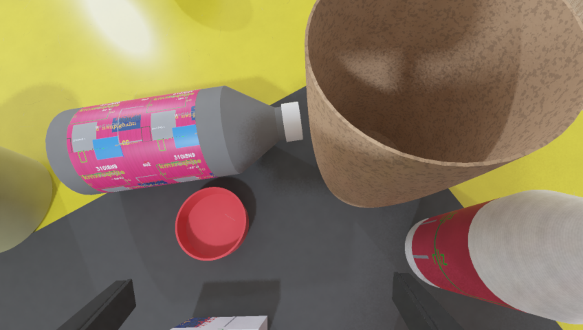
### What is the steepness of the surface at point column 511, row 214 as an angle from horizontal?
67 degrees

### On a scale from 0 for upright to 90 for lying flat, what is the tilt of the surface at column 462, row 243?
0 degrees

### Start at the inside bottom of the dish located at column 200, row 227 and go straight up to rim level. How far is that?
1.3 centimeters

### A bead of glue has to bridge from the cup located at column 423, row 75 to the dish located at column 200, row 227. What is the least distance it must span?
6.6 centimeters

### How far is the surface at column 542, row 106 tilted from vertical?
1 degree

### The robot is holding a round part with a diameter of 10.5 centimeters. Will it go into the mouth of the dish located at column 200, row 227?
no

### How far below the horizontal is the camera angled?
71 degrees

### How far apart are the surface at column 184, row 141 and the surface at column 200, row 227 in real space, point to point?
8.0 centimeters

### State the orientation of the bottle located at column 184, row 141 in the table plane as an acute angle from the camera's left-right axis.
7 degrees

